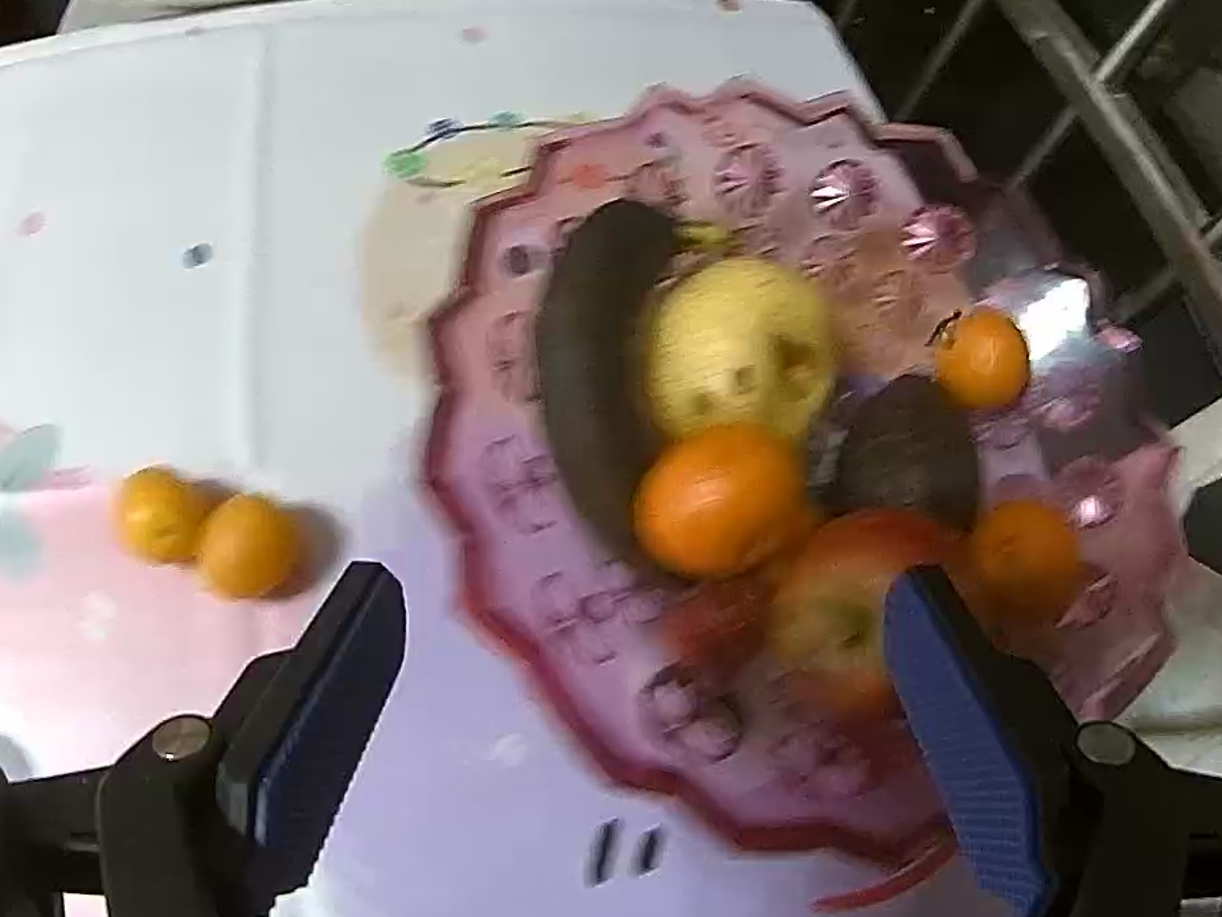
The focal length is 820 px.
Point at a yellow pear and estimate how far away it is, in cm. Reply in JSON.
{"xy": [746, 343], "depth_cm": 25.1}
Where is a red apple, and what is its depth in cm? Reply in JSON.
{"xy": [832, 615], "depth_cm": 21.3}
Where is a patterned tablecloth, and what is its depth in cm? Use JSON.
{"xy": [44, 263], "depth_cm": 27.7}
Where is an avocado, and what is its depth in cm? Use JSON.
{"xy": [910, 458], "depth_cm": 26.0}
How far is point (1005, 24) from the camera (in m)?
0.459
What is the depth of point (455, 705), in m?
0.242
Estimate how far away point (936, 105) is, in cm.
54.6
